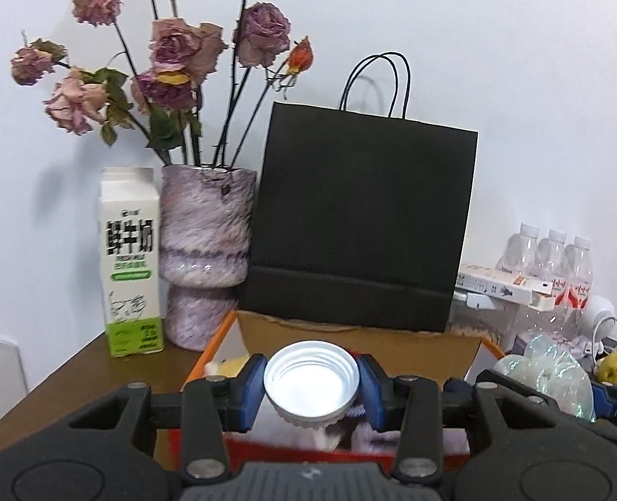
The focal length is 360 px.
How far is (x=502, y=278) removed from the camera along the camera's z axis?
0.43 metres

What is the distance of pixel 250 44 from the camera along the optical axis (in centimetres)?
32.5

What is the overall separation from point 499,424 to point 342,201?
366 millimetres

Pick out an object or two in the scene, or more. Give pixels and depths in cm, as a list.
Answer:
- milk carton (130, 261): 39.7 cm
- orange box (217, 346): 34.1 cm
- white cap (311, 387): 13.5 cm

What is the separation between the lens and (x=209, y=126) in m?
0.52

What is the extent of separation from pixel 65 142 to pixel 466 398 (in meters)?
0.70

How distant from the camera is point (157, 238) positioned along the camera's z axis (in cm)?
41.3

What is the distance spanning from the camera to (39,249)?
1.857ft

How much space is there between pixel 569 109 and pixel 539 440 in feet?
2.16

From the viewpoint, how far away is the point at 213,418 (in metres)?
0.08

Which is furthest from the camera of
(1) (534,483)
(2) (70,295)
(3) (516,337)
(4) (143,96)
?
(2) (70,295)

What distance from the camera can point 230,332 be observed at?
39.5 cm

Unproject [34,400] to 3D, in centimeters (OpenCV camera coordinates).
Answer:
(-29.5, 15.4, 27.8)

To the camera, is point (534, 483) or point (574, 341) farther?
point (574, 341)

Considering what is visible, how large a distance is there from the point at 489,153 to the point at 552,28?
1.002ft

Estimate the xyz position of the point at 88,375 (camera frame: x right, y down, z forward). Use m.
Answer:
(-0.263, 0.144, 0.354)

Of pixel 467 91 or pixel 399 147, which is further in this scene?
pixel 467 91

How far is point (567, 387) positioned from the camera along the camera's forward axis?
0.13m
